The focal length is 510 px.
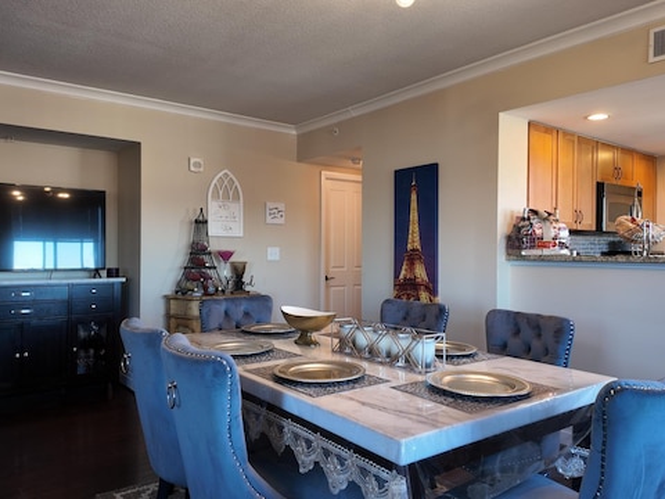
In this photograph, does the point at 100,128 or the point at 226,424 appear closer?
the point at 226,424

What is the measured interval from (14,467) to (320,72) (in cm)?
311

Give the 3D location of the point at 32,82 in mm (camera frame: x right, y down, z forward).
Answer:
(-2253, -1254, 3811)

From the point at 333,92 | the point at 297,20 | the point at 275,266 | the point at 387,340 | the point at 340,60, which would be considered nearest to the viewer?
the point at 387,340

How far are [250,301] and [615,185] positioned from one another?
11.4 feet

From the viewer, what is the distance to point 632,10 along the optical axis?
8.67ft

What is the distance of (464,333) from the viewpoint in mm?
3631

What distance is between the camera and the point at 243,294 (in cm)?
465

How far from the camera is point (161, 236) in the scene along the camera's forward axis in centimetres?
444

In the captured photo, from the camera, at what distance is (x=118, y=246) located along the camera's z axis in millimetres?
4805

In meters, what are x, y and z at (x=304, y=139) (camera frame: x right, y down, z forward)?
(-0.29, -1.13, 5.20)

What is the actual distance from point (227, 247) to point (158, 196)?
796mm

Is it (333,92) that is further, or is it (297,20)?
(333,92)

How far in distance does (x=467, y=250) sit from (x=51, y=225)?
3.36 m

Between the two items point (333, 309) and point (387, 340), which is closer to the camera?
point (387, 340)

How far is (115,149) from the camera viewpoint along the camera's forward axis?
15.4ft

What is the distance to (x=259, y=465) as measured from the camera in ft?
5.79

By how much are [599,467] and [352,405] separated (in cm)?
60

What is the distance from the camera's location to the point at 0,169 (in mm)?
4223

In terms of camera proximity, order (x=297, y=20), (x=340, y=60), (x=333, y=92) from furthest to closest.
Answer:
(x=333, y=92) → (x=340, y=60) → (x=297, y=20)

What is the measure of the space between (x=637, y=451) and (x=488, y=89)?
2.82 meters

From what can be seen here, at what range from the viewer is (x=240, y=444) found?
1.33m

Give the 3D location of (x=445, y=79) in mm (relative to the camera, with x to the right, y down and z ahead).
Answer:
(822, -1234, 3689)
